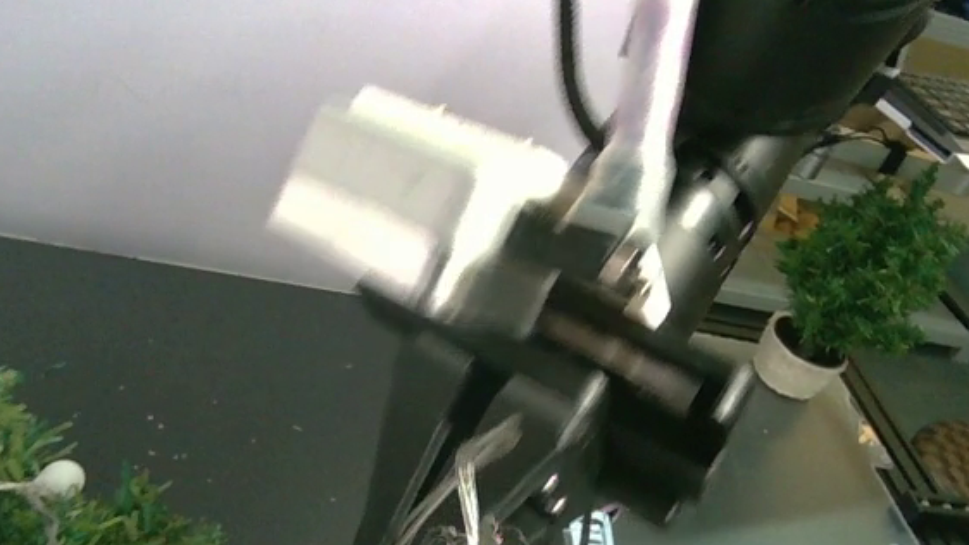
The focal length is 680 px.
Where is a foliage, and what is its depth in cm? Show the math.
Location: (876, 256)
Edges: (859, 193), (897, 353)
Apparent size = sqrt((897 - 859)^2 + (353 - 193)^2) = 164 px
True size ≈ 18.5 cm
Depth = focal length * true size / apparent size = 680 * 18.5 / 164 = 76.7 cm
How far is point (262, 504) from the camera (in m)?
0.587
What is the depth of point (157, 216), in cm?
81.5
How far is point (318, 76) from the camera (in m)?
0.711
